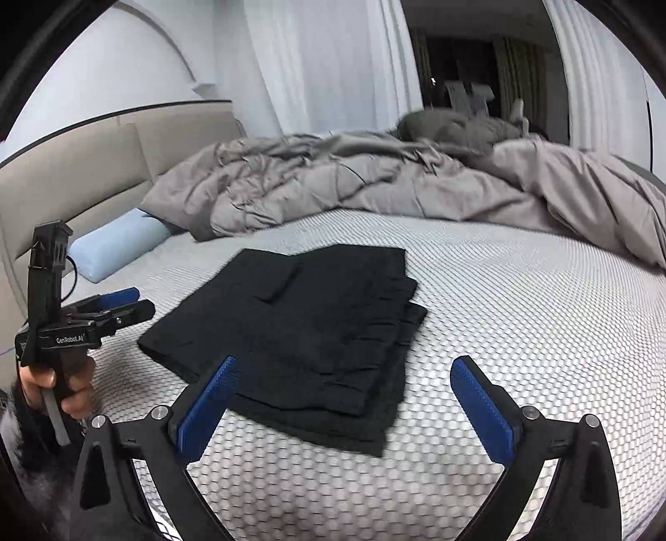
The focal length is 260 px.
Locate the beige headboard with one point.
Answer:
(83, 175)

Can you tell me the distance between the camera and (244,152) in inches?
34.64

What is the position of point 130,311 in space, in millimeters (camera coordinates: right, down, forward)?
(-196, 27, 179)

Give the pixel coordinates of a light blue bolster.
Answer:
[117,250]

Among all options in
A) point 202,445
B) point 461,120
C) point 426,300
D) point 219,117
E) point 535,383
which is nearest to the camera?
point 202,445

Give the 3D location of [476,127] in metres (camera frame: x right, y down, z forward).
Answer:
(0.399, -0.456, 0.583)

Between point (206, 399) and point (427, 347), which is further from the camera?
point (427, 347)

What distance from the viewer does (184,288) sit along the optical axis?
43.4 centimetres

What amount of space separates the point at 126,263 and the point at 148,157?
2.804ft

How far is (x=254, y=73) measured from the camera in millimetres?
1452

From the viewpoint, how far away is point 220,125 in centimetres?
153.4

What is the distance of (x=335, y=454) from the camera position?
0.502 ft

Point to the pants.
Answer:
(316, 316)

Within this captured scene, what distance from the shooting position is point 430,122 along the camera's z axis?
658 mm

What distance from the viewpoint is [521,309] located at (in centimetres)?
26.0

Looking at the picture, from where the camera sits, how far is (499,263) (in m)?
0.355

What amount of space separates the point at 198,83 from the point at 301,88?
81.3cm

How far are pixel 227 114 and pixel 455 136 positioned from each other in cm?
181.7

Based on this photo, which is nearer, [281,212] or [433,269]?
[433,269]

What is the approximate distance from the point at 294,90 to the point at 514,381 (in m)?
2.154
